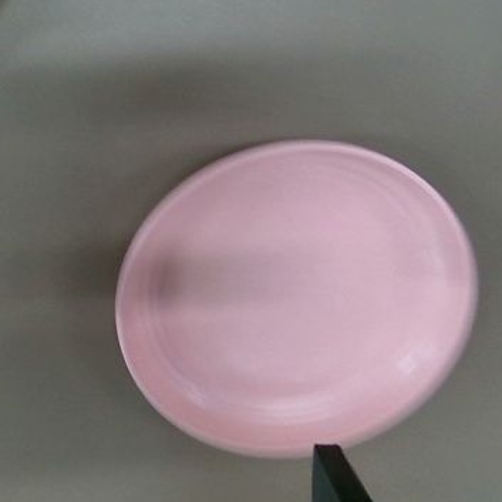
How far off is the pink plate at (297,292) from whoever took this picture? I need it in metres. Number only.
0.327
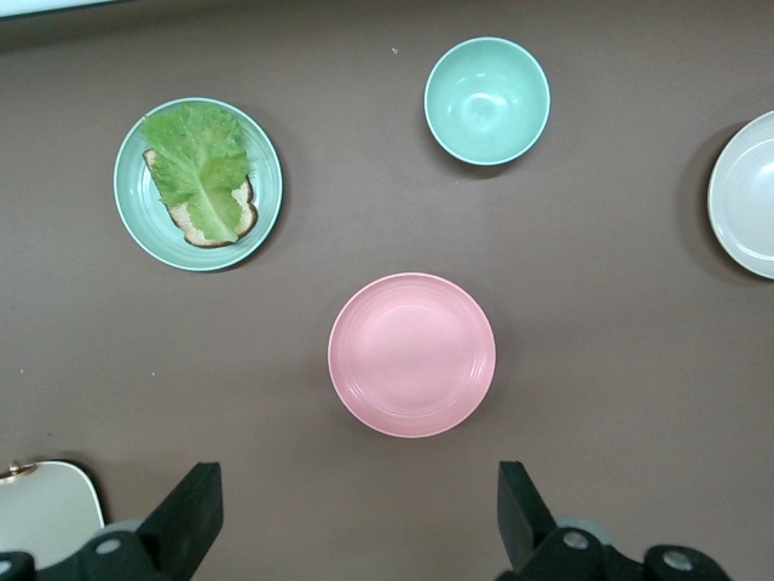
How far off is the bowl at (487,96) from whoever took this picture? I need it in metres. Number only.
0.547
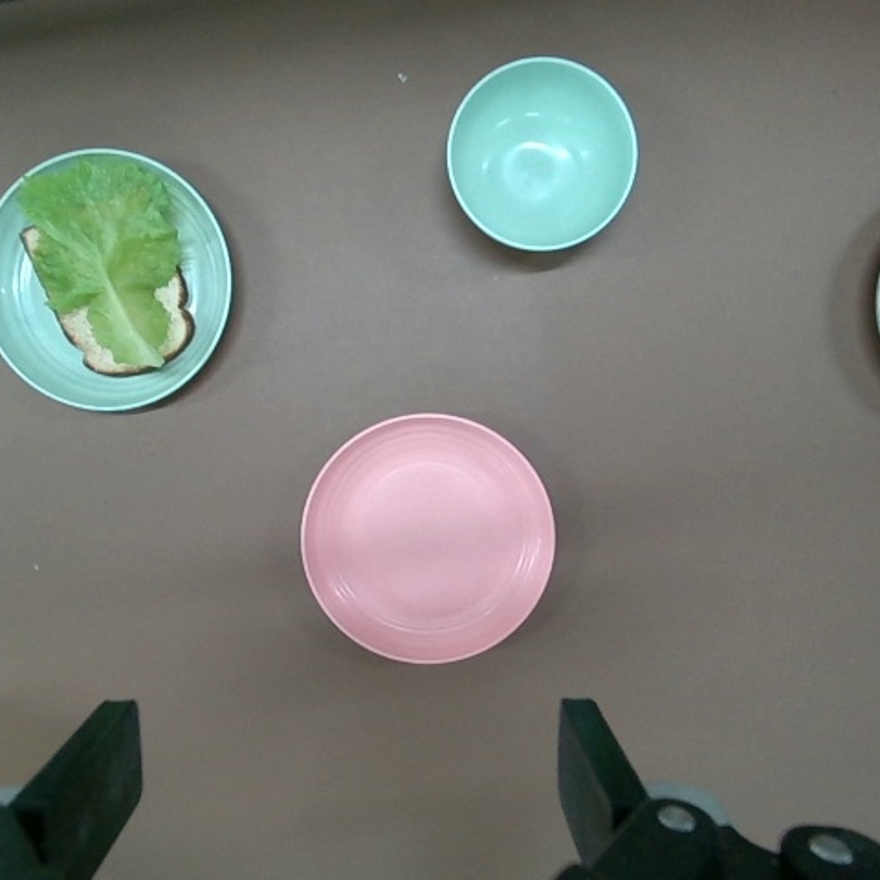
How far off is the pink plate at (429,514) from whoever took this picture? I need it in metres. Number only.
0.578
